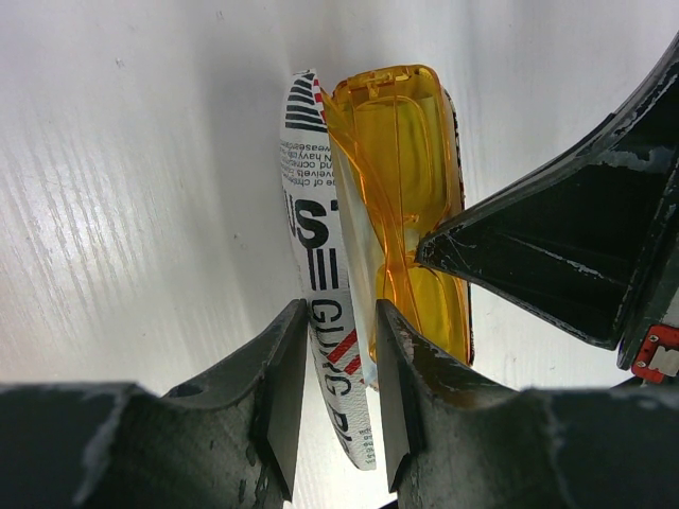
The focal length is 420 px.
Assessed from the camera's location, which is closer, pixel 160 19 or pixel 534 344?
pixel 160 19

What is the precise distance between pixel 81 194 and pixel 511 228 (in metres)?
0.163

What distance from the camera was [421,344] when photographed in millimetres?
99

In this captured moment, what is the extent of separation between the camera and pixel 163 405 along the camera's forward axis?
0.038 metres

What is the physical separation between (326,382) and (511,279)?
3.10 inches

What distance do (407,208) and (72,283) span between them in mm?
140

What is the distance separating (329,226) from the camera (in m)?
0.129

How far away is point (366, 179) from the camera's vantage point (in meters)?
0.173

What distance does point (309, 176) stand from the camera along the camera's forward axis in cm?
12.3

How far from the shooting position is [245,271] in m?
0.191

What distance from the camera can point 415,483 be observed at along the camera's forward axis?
0.071 meters

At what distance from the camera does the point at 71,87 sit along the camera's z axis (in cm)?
15.0

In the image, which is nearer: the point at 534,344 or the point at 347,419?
the point at 347,419

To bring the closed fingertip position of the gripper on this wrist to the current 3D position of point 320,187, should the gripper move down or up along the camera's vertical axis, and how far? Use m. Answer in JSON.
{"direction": "up", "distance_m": 0.039}

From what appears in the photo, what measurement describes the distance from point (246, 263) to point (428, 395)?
13.7 cm

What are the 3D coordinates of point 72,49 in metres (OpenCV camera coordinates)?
(-0.099, -0.074, 0.148)

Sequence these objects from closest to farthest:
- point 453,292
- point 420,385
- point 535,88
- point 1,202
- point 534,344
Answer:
1. point 420,385
2. point 1,202
3. point 453,292
4. point 535,88
5. point 534,344

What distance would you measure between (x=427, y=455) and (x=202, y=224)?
149 millimetres

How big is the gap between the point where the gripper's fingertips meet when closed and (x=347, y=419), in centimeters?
4.4

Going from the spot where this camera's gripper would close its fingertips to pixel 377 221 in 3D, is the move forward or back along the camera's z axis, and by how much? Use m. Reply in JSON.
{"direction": "forward", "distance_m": 0.030}

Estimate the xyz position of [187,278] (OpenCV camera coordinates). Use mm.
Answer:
(-70, 11, 181)

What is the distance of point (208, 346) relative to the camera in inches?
7.55

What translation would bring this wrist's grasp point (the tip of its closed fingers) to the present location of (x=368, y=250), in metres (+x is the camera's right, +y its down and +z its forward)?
(0.012, -0.020, 0.035)

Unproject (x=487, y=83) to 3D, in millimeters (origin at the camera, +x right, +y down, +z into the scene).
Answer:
(75, -90, 218)

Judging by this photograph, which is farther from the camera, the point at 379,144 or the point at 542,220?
the point at 379,144

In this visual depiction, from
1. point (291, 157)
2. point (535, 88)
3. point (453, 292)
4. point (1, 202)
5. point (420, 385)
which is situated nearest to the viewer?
point (420, 385)

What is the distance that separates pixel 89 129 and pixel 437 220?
0.472 feet
